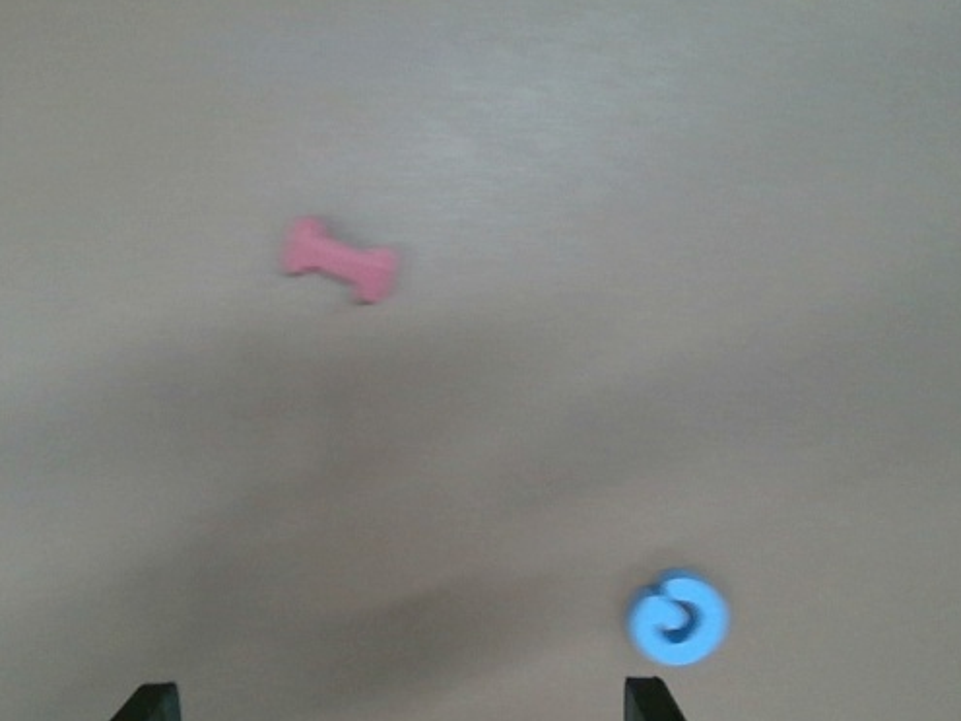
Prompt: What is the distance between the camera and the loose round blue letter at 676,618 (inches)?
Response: 10.2in.

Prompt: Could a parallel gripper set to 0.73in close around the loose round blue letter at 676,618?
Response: No.

